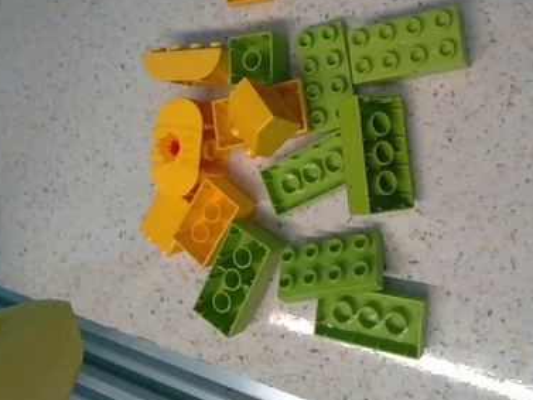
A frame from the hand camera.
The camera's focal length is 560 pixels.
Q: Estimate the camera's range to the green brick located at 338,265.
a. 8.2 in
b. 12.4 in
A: b. 12.4 in
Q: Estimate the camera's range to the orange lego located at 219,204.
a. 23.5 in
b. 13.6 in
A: b. 13.6 in
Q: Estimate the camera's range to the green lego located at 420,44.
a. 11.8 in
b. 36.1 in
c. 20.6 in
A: a. 11.8 in
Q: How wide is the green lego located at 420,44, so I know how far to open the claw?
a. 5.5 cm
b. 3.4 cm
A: b. 3.4 cm
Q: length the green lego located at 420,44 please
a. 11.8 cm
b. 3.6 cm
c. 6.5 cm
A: c. 6.5 cm
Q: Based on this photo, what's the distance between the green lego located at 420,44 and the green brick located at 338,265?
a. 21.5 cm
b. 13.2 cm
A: b. 13.2 cm
